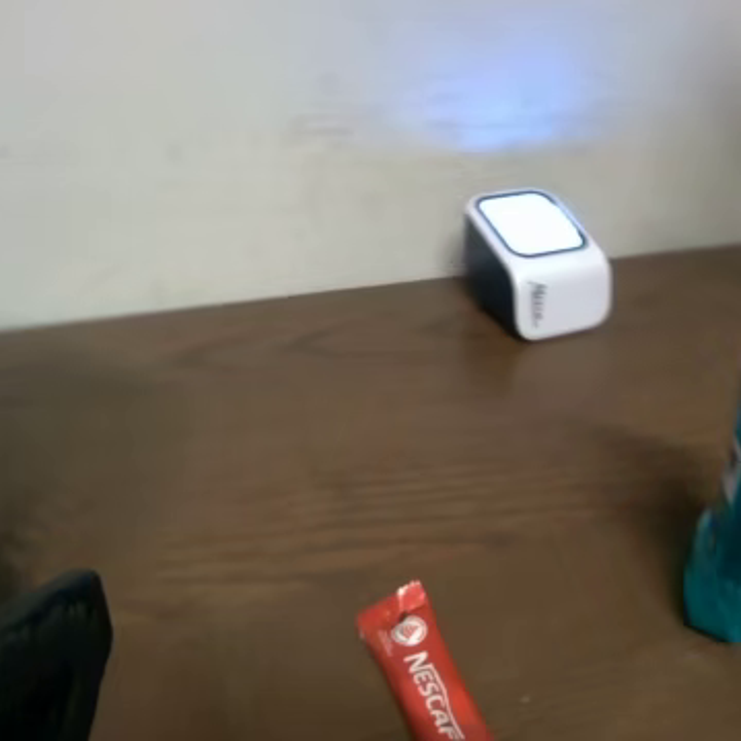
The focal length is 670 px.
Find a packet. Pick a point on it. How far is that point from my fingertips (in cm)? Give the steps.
Where the fingertips would meet: at (418, 608), depth ≈ 9.5 cm
Packet: at (400, 628), depth ≈ 28.5 cm
Forward = object depth - fingertip depth = 28.5 - 9.5 = 19.0 cm
Right of the fingertips ≈ -0.9 cm
Down from the fingertips ≈ 7.6 cm
Total distance = sqrt(forward^2 + right^2 + down^2) = sqrt(19.0^2 + (-0.9)^2 + 7.6^2) = 20.5 cm
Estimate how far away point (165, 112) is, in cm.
52.3
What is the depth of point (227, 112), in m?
0.534
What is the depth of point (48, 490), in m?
0.383
